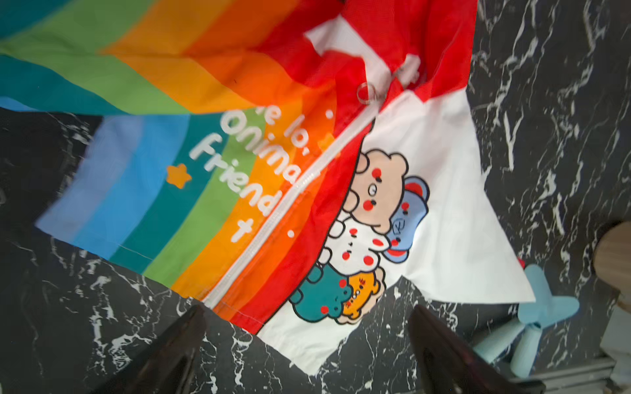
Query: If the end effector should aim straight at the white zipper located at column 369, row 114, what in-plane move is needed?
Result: Approximately 6.6 cm right and 5.2 cm up.
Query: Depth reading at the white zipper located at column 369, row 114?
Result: I'd estimate 24.0 cm.
